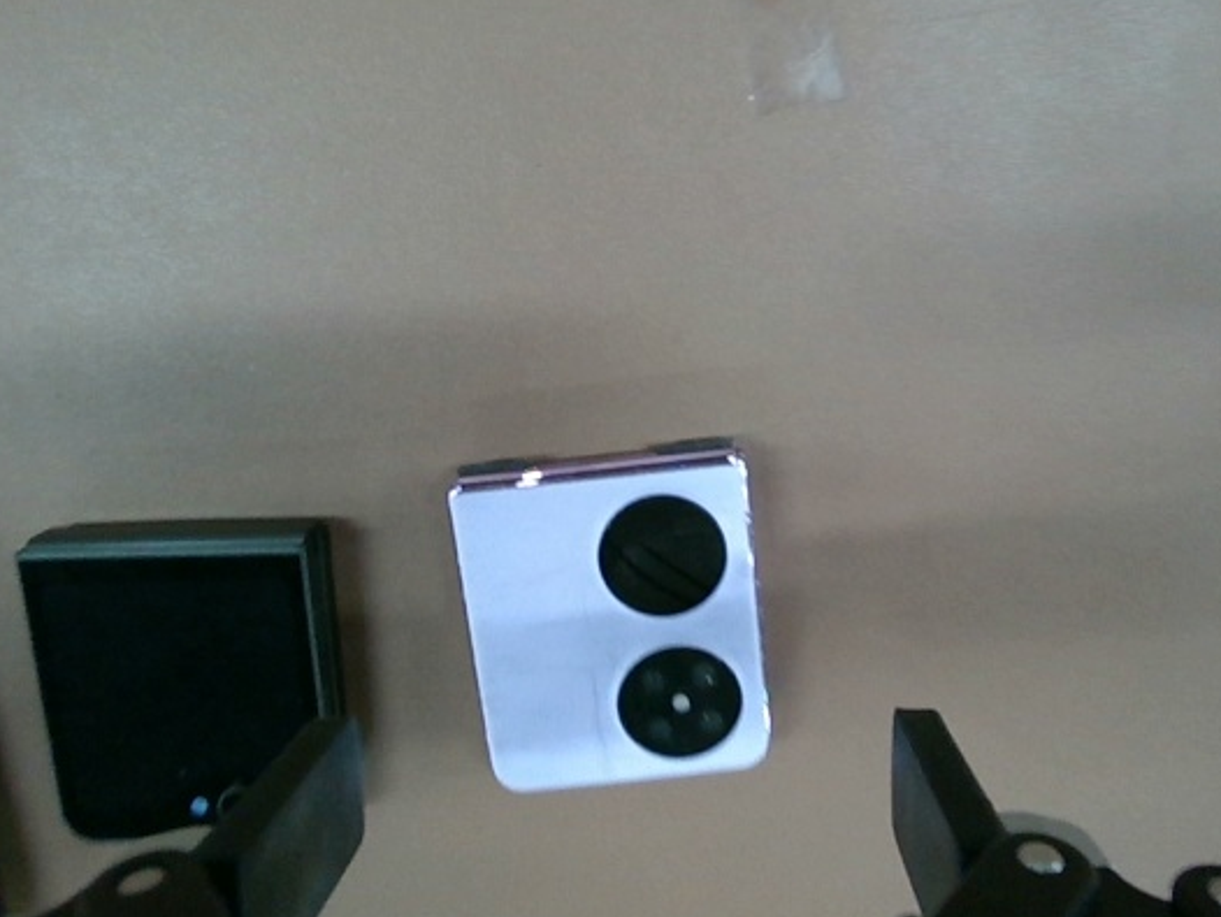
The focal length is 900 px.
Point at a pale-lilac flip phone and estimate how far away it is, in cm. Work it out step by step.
Pixel: (611, 616)
Opposite edges: (595, 458), (628, 784)
Apparent span = sqrt((628 - 595)**2 + (784 - 458)**2) = 328 px
Real span ~ 8.8 cm
Distance from the camera = focal length * real span / apparent span = 900 * 8.8 / 328 = 24.1 cm
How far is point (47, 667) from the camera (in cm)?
22.9
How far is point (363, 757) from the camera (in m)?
0.251
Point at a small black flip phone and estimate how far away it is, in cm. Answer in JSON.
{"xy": [172, 674], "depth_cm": 23.1}
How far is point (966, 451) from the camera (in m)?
0.238
